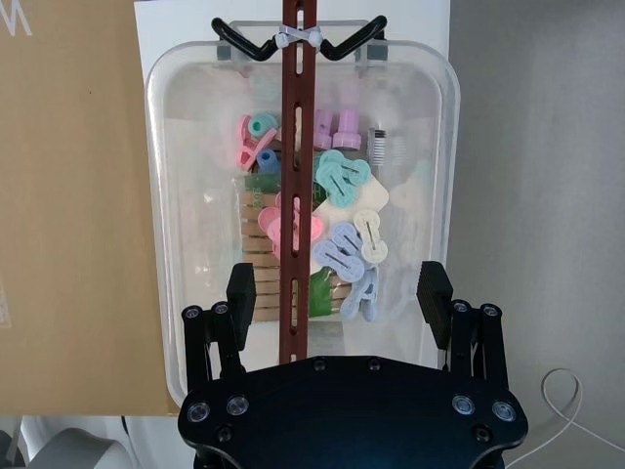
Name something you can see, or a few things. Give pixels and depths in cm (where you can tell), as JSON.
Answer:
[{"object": "reddish-brown bar handle", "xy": [295, 176]}, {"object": "black bracket", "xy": [352, 43]}, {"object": "basket", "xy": [410, 215], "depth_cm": 39.5}]

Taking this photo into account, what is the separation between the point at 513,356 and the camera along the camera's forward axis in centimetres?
106.2

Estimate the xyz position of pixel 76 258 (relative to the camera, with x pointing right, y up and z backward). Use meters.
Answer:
(-0.287, -0.029, -0.467)

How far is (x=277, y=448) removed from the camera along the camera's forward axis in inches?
3.89

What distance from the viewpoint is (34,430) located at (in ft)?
2.12

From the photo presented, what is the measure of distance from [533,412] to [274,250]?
44.27 inches

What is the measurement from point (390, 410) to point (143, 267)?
42.4cm

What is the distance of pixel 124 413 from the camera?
1.674ft

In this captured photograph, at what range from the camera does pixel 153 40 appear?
0.37m

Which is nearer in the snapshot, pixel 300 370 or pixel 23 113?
pixel 300 370

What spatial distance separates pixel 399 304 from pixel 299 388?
0.31 m

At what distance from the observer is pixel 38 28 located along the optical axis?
1.332 ft

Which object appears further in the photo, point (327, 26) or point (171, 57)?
point (327, 26)

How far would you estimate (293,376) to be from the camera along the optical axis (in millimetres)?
119

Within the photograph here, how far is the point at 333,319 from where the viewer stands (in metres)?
0.40

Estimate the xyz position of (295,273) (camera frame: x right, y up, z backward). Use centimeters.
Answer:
(-0.9, -2.3, -23.5)

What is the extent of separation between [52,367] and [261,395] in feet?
1.71
